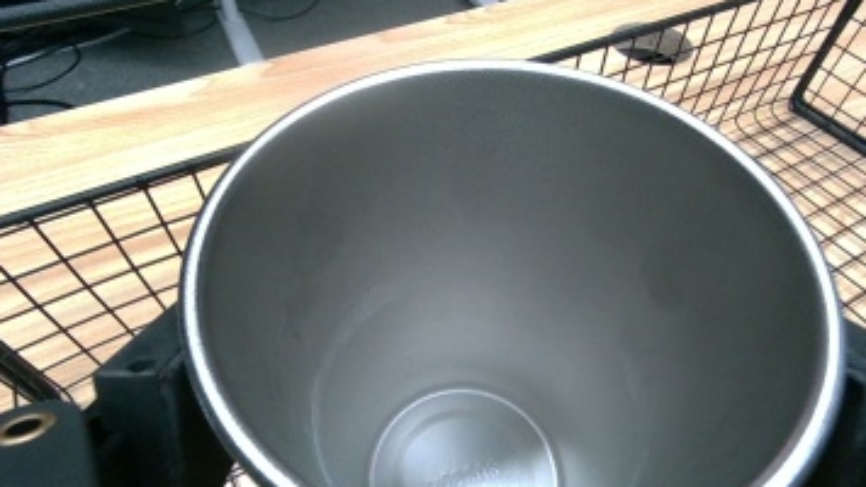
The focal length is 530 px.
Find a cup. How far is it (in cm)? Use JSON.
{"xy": [499, 337], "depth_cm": 13.4}
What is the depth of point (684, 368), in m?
0.09
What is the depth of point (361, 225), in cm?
10.5
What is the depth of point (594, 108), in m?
0.09
